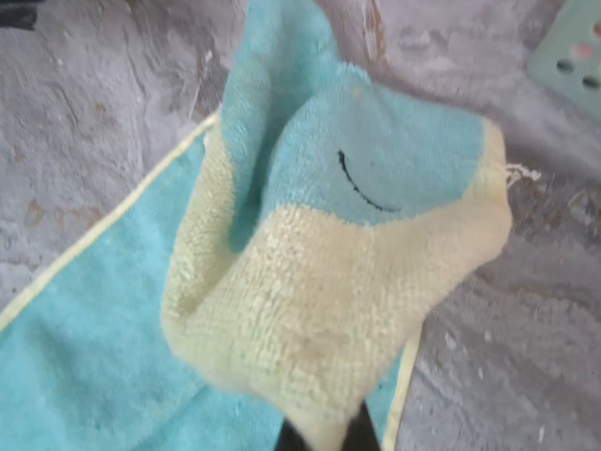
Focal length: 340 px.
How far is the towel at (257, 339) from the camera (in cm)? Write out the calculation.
Actual span ≈ 20.0 cm
Edge pixels: (106, 218), (392, 446)
Span in pixels = √((392 − 106)² + (446 − 218)²) = 366 px
Distance = focal length × actual span / span in pixels = 340 × 20.0 / 366 = 18.6 cm
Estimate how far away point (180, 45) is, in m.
0.234
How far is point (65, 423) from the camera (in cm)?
18.0
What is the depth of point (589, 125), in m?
0.195
